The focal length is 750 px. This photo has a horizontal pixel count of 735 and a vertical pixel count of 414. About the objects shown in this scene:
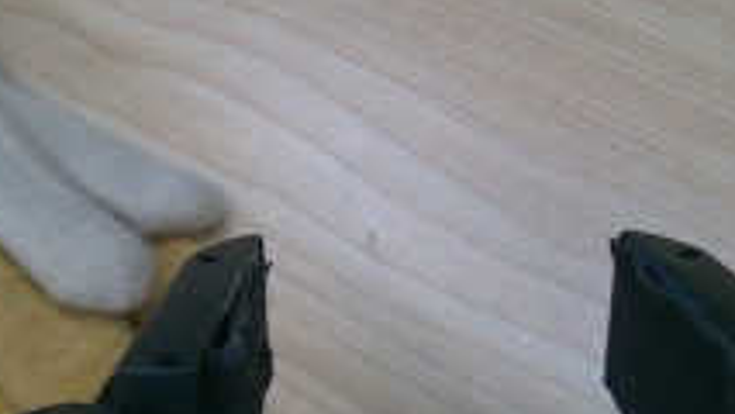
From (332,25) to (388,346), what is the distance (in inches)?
3.59

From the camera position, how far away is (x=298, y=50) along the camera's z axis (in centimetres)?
19.7

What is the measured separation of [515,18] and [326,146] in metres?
0.059

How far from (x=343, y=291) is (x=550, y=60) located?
0.250 ft

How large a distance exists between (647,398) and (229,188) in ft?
0.371

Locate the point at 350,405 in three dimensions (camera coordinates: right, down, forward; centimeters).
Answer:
(-0.3, 3.8, 14.4)

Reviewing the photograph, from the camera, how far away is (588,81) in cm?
17.7

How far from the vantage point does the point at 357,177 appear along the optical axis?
172 mm

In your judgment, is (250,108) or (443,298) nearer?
(443,298)

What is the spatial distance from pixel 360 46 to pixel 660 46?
7.3cm

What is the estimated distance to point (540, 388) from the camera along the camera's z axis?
14.1 cm

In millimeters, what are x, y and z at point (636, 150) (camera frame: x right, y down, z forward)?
(59, -12, 165)

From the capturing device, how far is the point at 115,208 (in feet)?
0.524

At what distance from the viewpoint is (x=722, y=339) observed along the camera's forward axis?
7.2 centimetres

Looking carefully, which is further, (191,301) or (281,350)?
(281,350)

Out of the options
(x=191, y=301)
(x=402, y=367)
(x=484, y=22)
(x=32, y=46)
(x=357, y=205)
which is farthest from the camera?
(x=32, y=46)

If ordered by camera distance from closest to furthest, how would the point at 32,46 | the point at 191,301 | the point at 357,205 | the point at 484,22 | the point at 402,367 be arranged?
the point at 191,301, the point at 402,367, the point at 357,205, the point at 484,22, the point at 32,46

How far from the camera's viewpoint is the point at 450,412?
0.461 ft

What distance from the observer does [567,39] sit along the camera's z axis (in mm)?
184

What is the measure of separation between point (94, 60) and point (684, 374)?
0.579 feet

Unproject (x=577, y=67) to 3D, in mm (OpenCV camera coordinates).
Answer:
(50, -33, 179)

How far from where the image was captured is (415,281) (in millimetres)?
156
